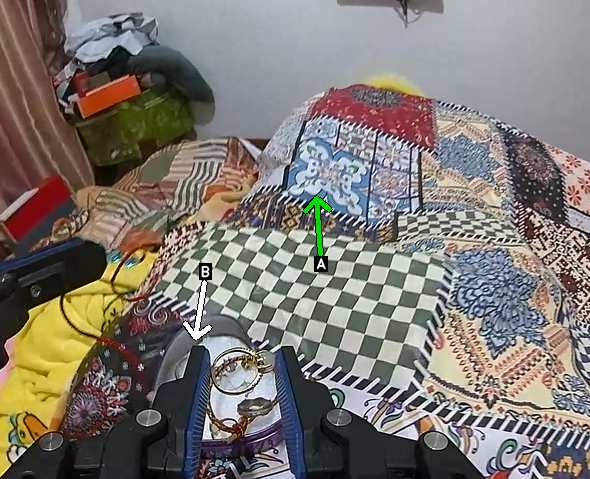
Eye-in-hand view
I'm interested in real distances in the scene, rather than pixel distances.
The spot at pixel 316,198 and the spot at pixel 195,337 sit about 28.1 cm from each other.
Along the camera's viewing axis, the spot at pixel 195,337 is 21.6 cm out.
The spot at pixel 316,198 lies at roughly 44.5 cm from the camera.
